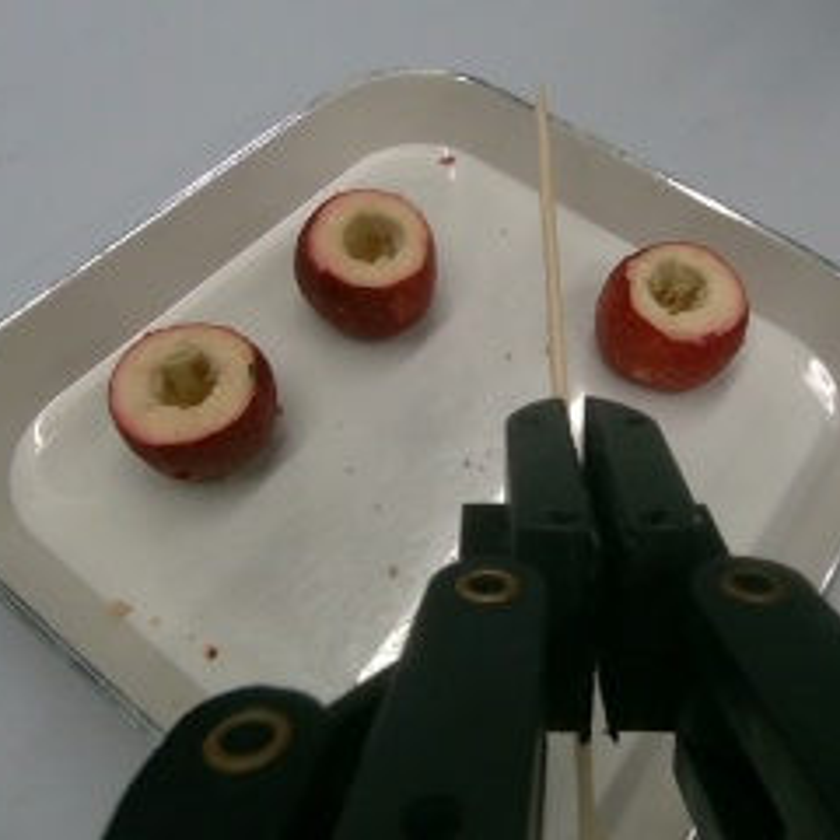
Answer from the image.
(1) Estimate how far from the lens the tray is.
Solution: 136 mm.
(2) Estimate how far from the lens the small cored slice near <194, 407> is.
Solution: 134 mm.
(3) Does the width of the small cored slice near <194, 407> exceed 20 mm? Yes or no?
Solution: Yes.
